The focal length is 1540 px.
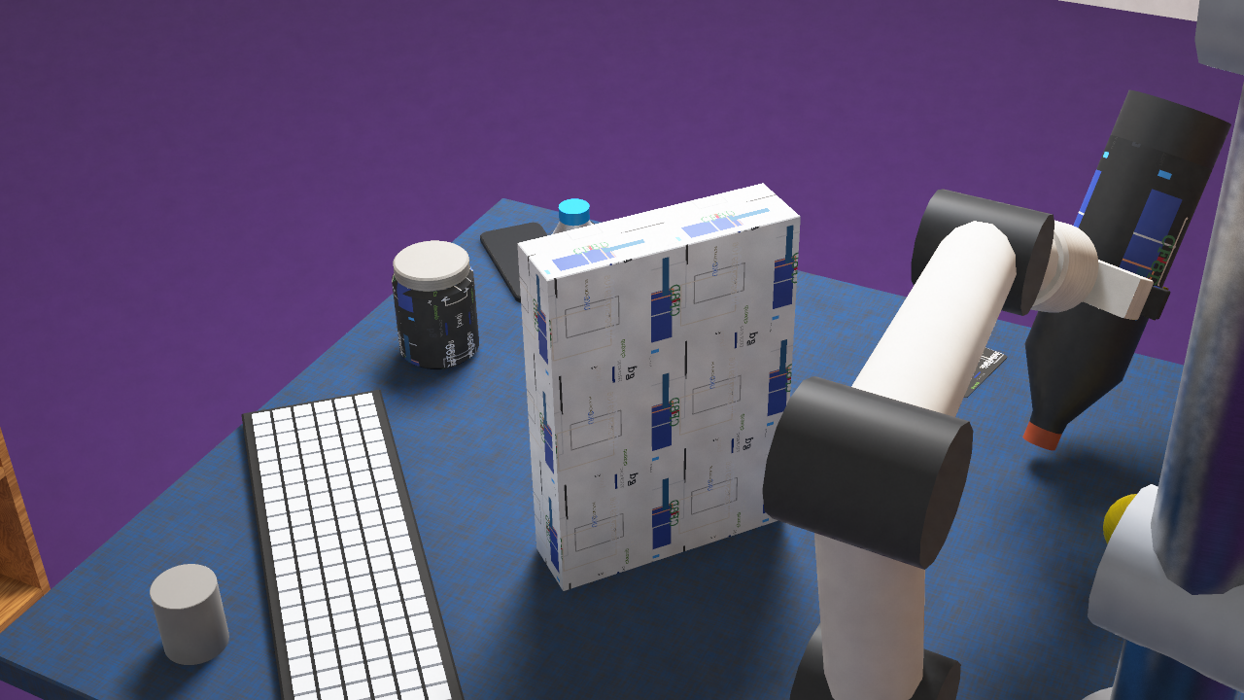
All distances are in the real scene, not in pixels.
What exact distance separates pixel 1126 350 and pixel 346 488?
0.679 meters

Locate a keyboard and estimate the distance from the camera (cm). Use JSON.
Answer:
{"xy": [344, 556], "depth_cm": 126.8}

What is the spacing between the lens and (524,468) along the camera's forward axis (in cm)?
138.1

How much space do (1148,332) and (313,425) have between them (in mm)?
2063

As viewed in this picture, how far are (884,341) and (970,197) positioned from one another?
10.84 inches

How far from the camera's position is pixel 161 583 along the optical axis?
1.179 metres

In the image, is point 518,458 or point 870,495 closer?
point 870,495

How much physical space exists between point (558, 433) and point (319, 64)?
10.298ft

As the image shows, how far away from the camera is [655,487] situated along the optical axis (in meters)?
1.233

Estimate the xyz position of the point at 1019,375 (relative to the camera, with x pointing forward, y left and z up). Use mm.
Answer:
(1484, -382, -25)

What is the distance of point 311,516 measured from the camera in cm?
131.0

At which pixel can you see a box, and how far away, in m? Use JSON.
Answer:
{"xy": [656, 377], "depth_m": 1.172}

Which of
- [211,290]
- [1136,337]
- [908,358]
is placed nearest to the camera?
[908,358]

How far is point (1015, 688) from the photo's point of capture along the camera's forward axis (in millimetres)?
1158

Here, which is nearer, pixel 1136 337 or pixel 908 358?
pixel 908 358

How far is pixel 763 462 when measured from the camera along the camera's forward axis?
4.169 feet

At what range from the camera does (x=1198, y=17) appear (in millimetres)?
729

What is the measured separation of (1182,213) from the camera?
128.3 centimetres

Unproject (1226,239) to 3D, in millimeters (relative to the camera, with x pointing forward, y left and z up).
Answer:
(802, -314, 57)
